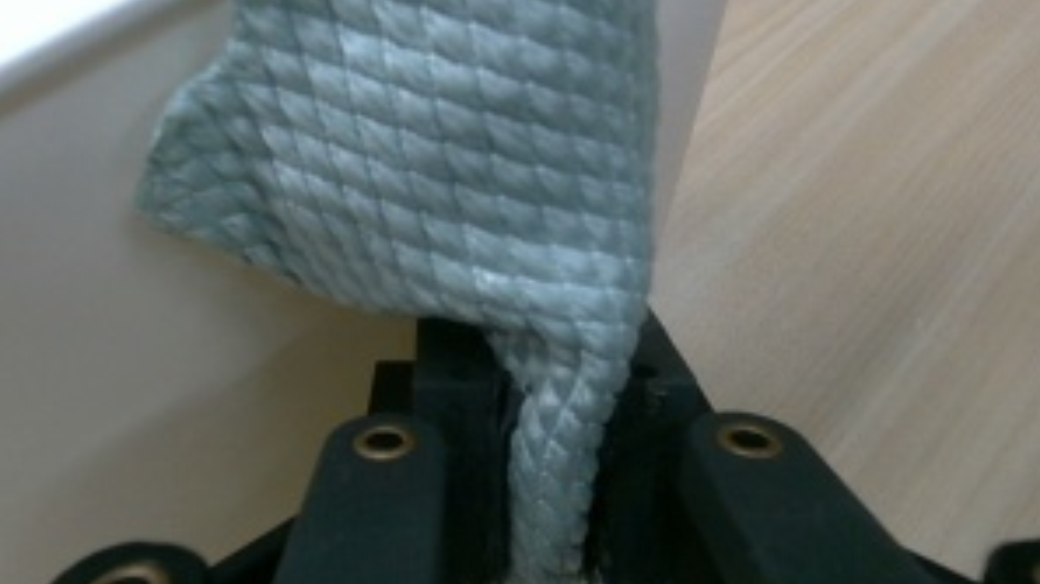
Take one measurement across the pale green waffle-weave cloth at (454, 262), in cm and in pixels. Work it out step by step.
Actual size ≈ 4.5 cm
Edges: (238, 257), (651, 267)
Size in the image = √((651 − 238)² + (267 − 257)²) = 413 px
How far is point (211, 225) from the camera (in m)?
0.080
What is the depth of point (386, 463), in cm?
6.8
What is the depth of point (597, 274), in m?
0.079
